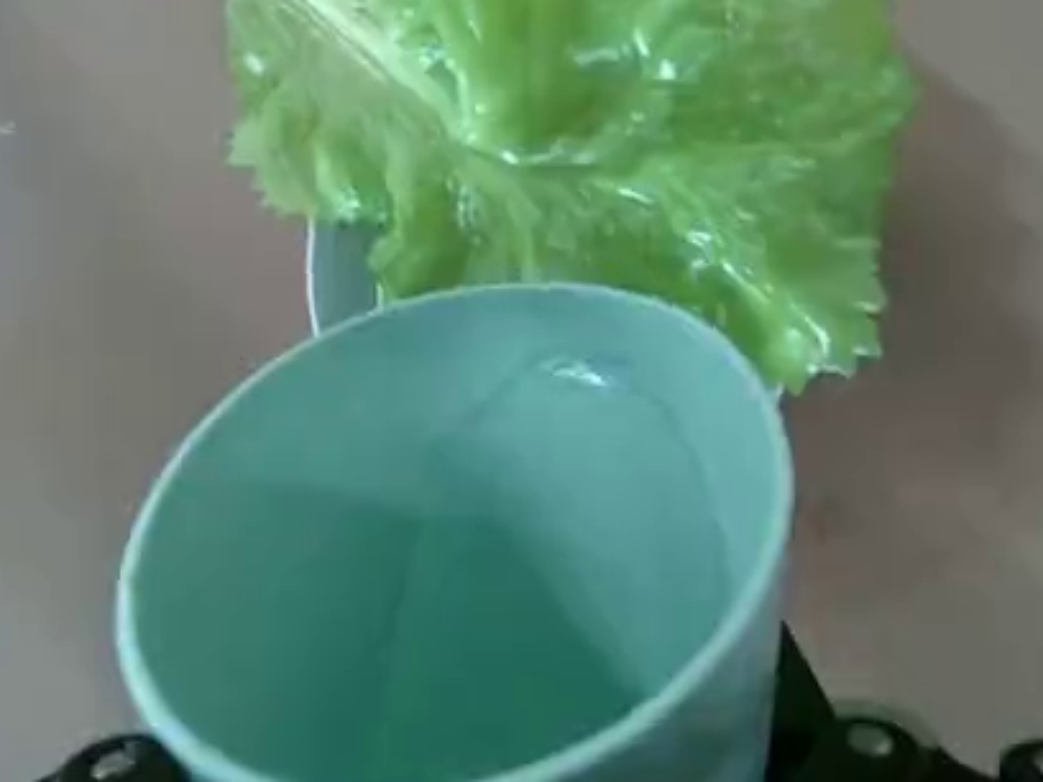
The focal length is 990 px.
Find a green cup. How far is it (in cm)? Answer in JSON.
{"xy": [461, 555], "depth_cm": 15.2}
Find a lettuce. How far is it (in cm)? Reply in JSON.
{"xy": [591, 83], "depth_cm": 19.4}
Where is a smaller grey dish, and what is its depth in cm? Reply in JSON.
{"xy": [338, 274], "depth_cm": 23.3}
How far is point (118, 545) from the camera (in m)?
0.313
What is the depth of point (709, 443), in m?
0.130
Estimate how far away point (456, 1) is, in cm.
18.2
